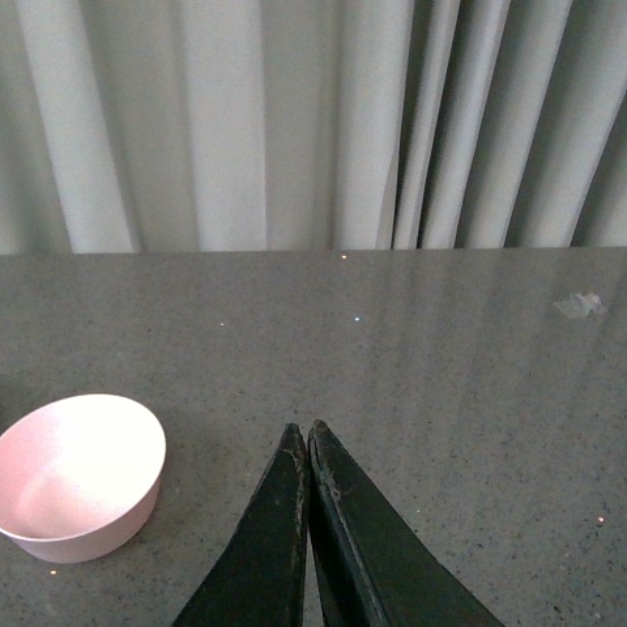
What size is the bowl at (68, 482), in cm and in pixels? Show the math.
True span ≈ 11.9 cm
Opposite edges: (22, 548), (129, 400)
Span in pixels = √((129 − 22)² + (548 − 400)²) = 183 px
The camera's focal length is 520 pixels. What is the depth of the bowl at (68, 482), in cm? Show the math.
Distance from the camera = focal length × true span ÷ span in pixels = 520 × 11.9 ÷ 183 = 33.8 cm
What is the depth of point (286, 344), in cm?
51.4
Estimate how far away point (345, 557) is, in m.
0.07
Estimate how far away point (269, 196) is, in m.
0.65
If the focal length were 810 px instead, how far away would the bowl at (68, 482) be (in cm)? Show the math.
Distance from the camera = focal length × true span ÷ span in pixels = 810 × 11.9 ÷ 183 = 52.7 cm
